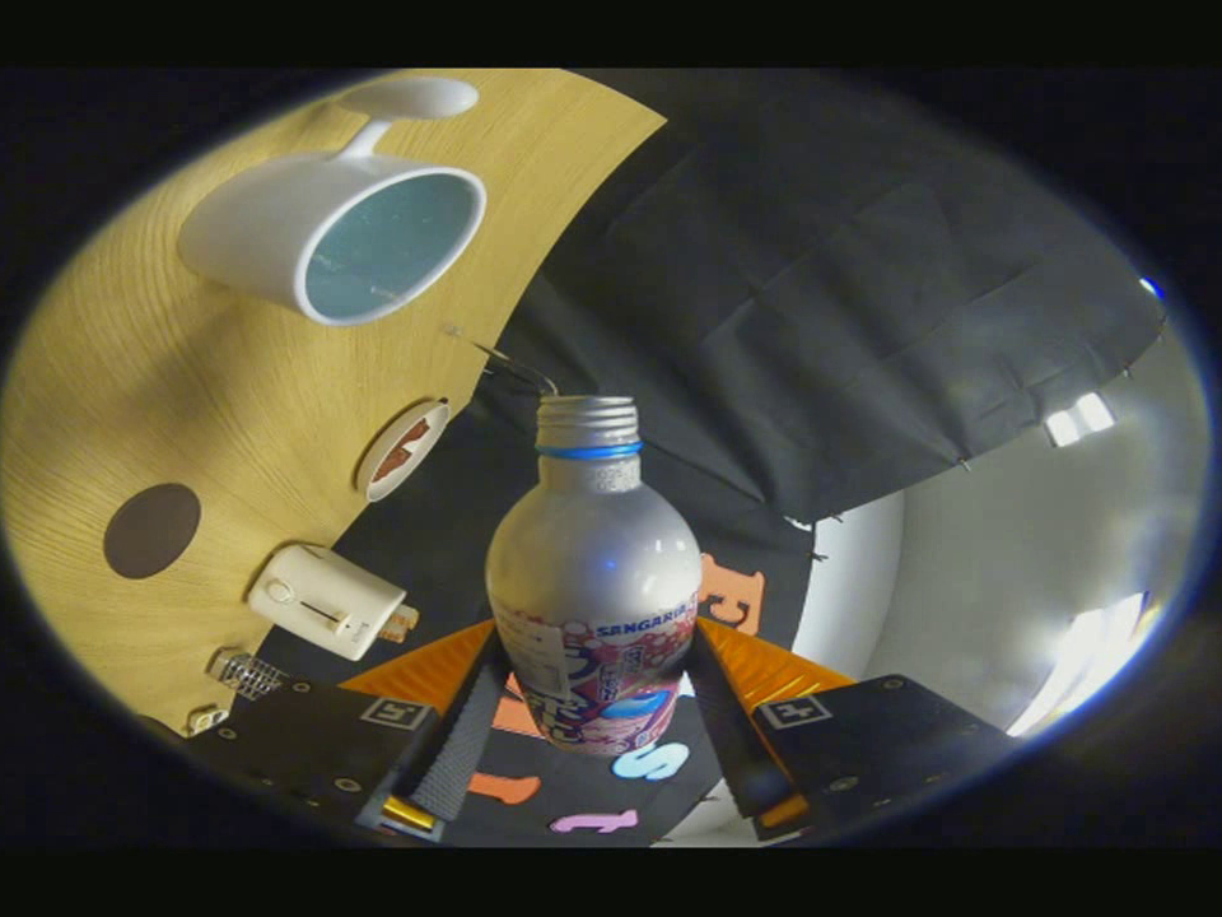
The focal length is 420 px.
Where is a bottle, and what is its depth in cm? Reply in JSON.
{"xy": [595, 549], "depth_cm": 10.0}
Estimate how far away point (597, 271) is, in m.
0.704
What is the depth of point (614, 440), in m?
0.104
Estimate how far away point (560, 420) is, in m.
0.104
